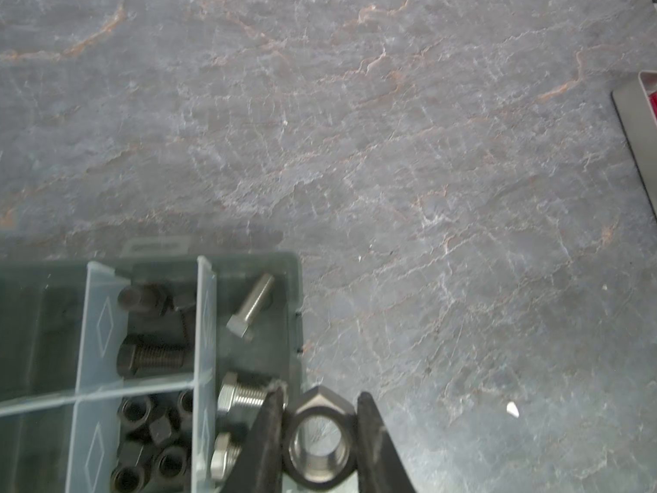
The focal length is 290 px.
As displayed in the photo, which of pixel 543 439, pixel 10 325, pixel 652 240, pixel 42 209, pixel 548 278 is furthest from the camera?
pixel 652 240

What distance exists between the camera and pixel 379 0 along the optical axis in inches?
13.84

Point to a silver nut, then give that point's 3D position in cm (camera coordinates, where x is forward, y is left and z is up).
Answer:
[315, 472], at (8.8, 0.4, -6.3)

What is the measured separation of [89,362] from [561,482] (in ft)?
1.213

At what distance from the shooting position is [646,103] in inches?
13.73

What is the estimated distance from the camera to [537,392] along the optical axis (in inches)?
10.67

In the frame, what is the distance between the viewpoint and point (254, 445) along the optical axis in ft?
0.229

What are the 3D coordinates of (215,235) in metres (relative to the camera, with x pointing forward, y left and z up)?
(0.249, 0.098, 0.009)

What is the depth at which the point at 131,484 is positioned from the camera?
7.53 inches

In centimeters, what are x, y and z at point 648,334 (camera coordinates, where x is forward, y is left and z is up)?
(30.8, -32.6, -8.3)

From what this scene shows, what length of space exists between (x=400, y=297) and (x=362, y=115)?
0.587 feet

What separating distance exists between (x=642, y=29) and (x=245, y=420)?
707 millimetres

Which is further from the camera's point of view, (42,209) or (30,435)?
(42,209)

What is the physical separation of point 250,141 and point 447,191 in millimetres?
203

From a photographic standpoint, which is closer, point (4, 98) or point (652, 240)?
point (4, 98)

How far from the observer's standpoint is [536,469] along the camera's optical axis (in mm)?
255

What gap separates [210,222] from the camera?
251mm

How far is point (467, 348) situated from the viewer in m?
0.268
